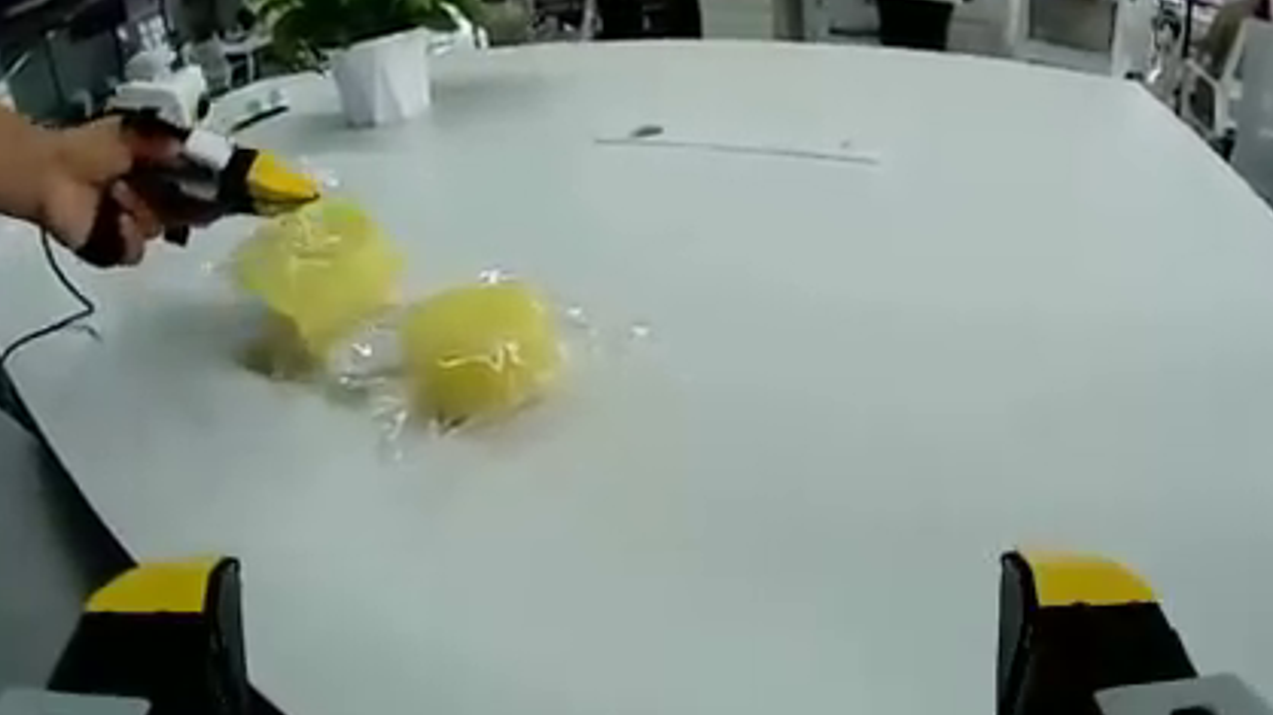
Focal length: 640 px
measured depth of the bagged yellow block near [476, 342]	0.30 metres
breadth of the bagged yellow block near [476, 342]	0.08 metres
